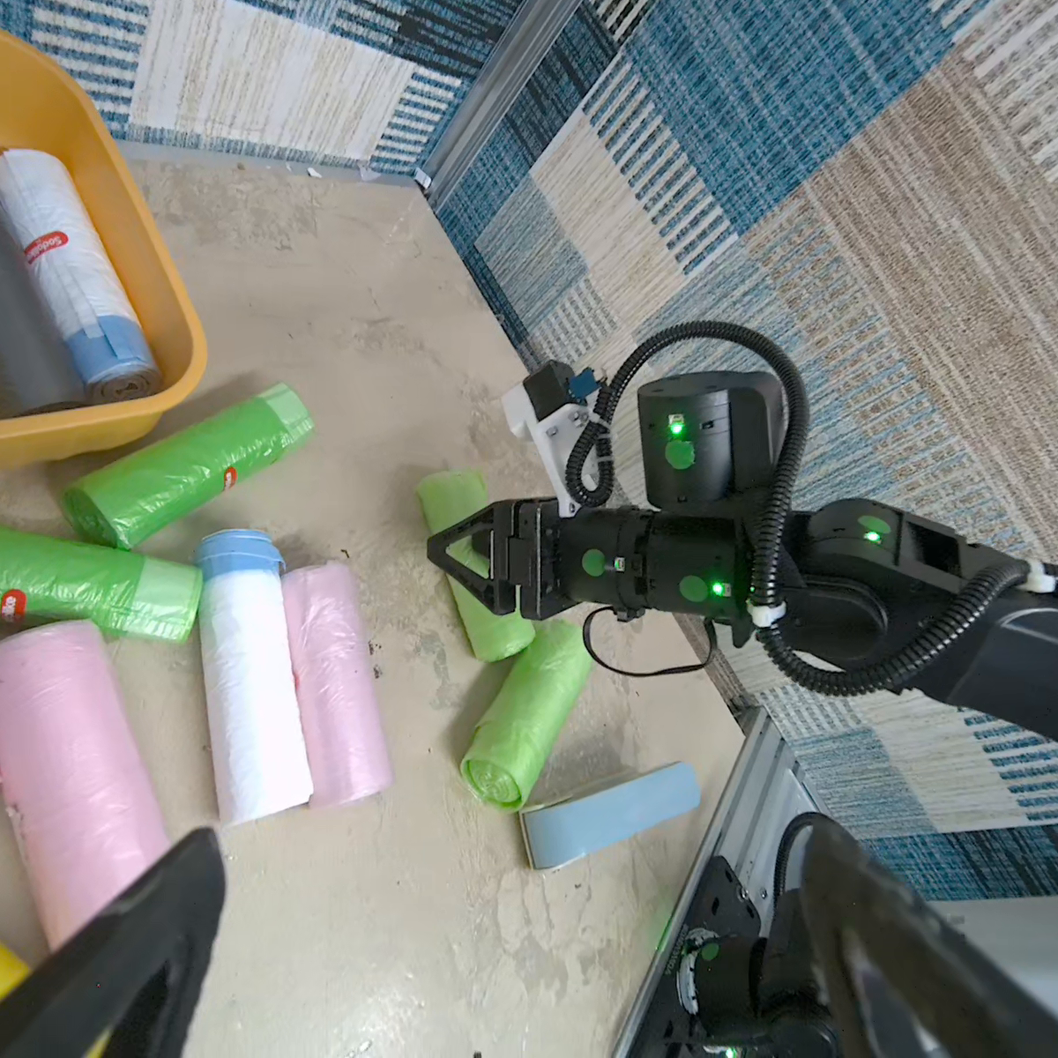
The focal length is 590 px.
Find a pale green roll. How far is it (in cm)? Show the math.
Location: (536, 699)
Endpoints: (483, 799), (571, 624)
Apparent span = √((571 - 483)² + (799 - 624)²) = 196 px
Actual span ≈ 13.5 cm
Depth = focal length · actual span / apparent span = 590 · 13.5 / 196 = 40.6 cm
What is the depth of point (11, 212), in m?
0.336
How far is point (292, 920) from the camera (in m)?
0.314
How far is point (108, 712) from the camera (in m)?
0.261
